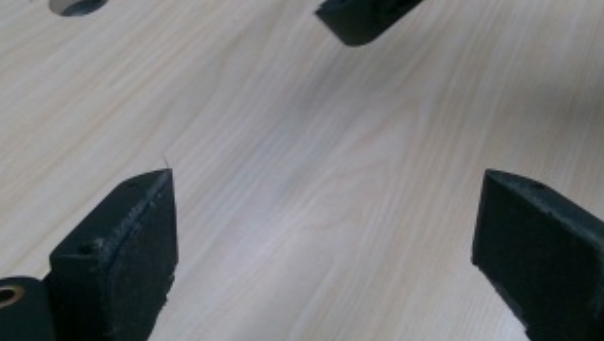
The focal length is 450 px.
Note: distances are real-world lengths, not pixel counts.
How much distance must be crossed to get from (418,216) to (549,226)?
172mm

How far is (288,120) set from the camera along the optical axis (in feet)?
0.953

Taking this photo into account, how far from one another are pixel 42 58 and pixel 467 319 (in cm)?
32.8

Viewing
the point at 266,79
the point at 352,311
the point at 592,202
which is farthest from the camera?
the point at 266,79

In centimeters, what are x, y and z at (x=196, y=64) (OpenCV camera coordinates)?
(-7.6, -7.6, 31.9)

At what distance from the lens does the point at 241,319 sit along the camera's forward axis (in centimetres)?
21.8

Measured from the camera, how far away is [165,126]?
286mm

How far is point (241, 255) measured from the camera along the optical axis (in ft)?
0.775

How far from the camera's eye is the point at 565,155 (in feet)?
0.913

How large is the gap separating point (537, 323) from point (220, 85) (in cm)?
25.9

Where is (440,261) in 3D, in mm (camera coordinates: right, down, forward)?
(73, 48, 237)

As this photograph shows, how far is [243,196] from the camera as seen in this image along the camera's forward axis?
10.12 inches

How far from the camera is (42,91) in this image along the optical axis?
0.301m

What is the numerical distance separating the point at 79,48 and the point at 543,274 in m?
0.340

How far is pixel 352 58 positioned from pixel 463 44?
0.086m

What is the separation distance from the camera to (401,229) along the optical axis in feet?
0.811

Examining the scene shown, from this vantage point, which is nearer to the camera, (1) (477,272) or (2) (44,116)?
(1) (477,272)

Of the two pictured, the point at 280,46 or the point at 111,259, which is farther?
the point at 280,46

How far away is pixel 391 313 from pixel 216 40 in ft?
0.754

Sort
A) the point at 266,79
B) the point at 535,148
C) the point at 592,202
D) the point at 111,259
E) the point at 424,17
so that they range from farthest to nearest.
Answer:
1. the point at 424,17
2. the point at 266,79
3. the point at 535,148
4. the point at 592,202
5. the point at 111,259

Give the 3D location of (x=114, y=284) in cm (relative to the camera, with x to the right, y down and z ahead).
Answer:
(-2.9, 1.8, 6.8)

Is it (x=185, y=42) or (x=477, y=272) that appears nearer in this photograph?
(x=477, y=272)

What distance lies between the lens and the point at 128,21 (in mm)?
345
